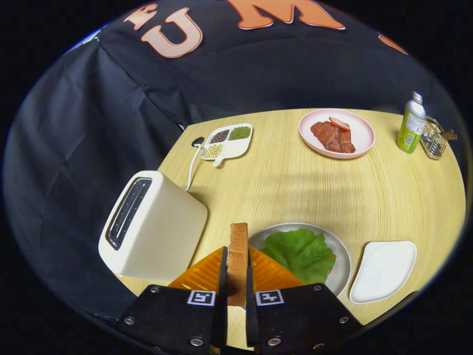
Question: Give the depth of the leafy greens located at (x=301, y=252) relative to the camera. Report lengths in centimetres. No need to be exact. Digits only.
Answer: 21

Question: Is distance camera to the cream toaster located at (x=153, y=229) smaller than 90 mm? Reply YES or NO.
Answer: NO

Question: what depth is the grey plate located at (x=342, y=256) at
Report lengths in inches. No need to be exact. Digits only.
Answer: 7

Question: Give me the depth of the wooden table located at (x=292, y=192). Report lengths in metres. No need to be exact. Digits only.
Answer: 0.31

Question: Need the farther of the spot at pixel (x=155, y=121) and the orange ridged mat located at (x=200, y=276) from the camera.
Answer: spot at pixel (x=155, y=121)

